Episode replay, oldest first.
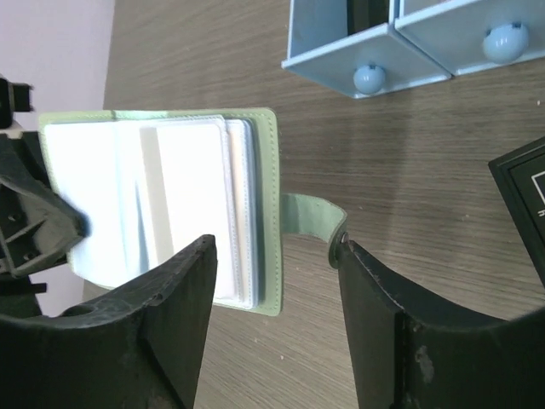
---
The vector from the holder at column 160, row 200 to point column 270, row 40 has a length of twenty-three centimetres.
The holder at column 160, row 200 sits nineteen centimetres from the camera.
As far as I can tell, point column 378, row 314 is nine centimetres from the camera.
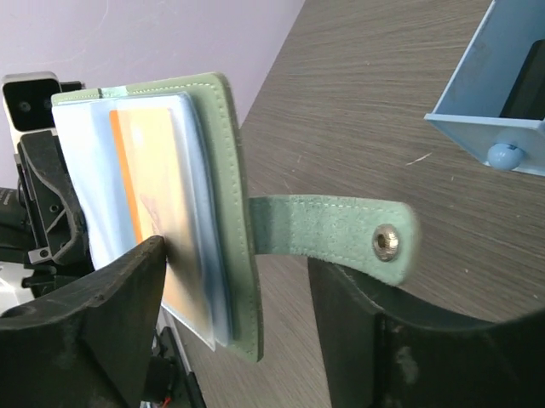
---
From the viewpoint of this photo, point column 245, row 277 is twelve centimetres away.
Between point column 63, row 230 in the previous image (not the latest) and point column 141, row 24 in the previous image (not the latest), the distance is forty-five centimetres.
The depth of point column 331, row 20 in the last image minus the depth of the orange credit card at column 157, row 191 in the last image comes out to forty-four centimetres.
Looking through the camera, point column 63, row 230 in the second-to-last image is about twenty-two centimetres away.
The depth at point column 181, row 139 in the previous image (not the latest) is seventeen centimetres.
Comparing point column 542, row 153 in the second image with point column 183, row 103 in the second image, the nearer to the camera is point column 183, row 103 in the second image.
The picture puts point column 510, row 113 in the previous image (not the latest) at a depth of twenty centimetres.
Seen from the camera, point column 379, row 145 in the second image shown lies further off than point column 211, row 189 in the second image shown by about twenty-eight centimetres.
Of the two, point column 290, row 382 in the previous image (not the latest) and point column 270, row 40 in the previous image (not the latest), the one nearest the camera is point column 290, row 382 in the previous image (not the latest).
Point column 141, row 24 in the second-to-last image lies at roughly fifty-six centimetres from the camera.
